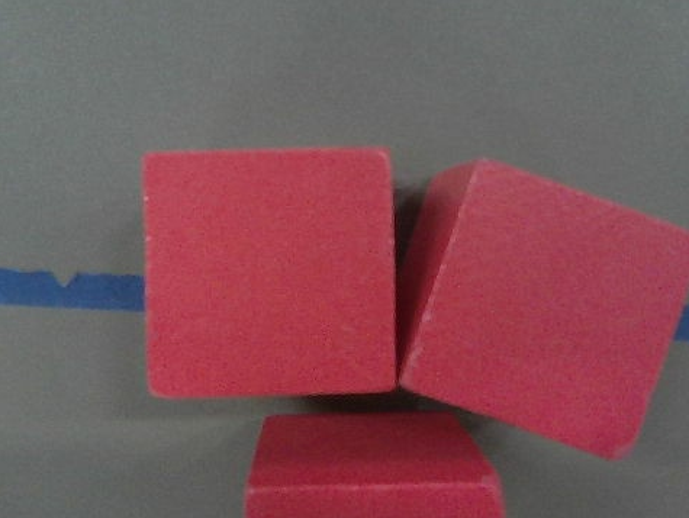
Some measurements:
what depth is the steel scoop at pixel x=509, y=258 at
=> Not in view.
What's the distance to the spot at pixel x=157, y=160 from the camera position?
=> Approx. 13.4 cm.
Locate a square block with one point.
=> x=270, y=274
Give the pixel coordinates of a skewed block.
=> x=551, y=305
The spot at pixel x=28, y=251 — depth?
=> Approx. 18.2 cm.
